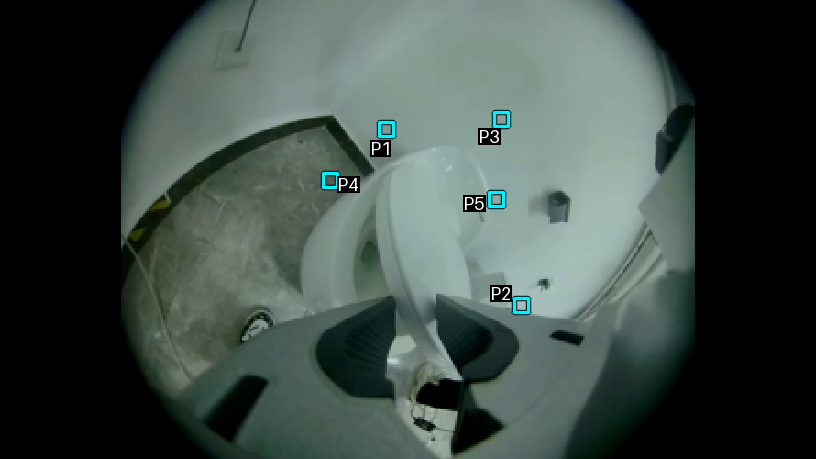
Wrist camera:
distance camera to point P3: 454 millimeters.
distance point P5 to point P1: 732 millimeters.
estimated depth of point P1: 609 millimeters.
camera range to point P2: 1629 millimeters.
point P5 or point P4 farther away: Point P5.
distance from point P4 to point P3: 882 millimeters.
